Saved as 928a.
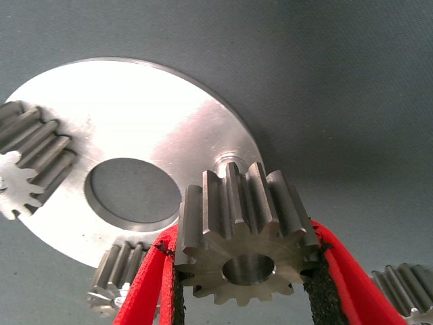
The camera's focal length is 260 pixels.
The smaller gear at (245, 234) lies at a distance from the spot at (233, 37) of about 7.2 centimeters.
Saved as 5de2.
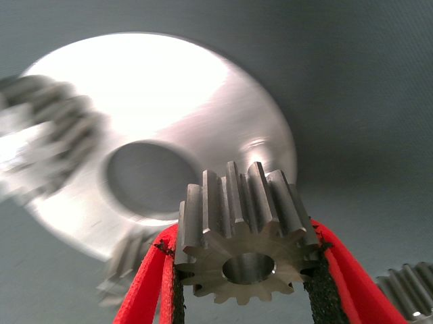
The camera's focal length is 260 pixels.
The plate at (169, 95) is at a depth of 10.0 centimeters.
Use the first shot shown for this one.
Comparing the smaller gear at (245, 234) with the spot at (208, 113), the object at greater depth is the spot at (208, 113).
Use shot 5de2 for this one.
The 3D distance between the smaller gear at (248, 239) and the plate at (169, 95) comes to 6.2 centimeters.
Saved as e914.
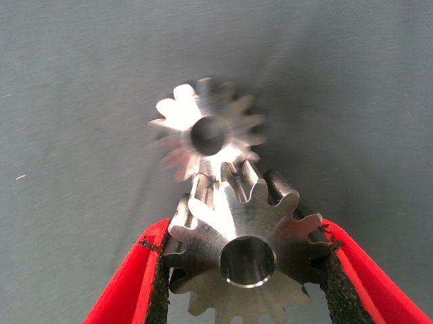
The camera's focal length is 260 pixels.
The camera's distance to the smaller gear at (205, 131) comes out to 11.4 centimeters.
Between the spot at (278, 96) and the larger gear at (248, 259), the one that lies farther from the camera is the spot at (278, 96).
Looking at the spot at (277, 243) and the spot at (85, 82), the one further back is the spot at (85, 82).
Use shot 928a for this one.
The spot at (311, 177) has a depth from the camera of 13.5 centimeters.
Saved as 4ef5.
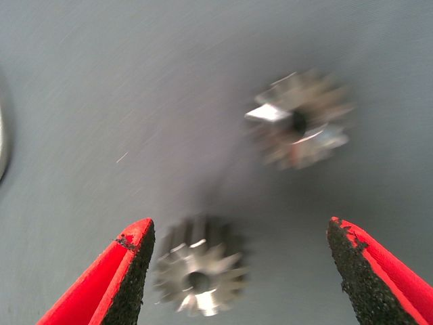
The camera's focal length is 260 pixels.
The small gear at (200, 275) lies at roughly 14.4 centimeters from the camera.
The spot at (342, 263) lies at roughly 8.5 centimeters from the camera.
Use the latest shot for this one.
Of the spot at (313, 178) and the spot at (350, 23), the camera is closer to the spot at (350, 23).
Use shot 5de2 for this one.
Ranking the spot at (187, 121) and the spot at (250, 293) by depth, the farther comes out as the spot at (187, 121).
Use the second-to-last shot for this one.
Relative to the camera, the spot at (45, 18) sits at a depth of 10.8 centimeters.
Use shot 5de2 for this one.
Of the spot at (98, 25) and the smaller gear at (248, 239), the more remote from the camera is the spot at (98, 25).
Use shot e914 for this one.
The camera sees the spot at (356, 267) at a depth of 6.9 centimeters.
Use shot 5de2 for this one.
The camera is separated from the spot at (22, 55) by 9.7 centimeters.
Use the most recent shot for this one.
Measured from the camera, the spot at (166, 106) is 13.9 centimeters away.
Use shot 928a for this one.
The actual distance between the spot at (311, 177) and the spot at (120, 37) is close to 10.8 centimeters.
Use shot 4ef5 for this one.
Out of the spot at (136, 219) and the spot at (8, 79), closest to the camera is the spot at (8, 79).
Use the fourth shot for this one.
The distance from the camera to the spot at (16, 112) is 13.5 centimeters.
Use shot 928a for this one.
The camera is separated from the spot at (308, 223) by 7.4 centimeters.
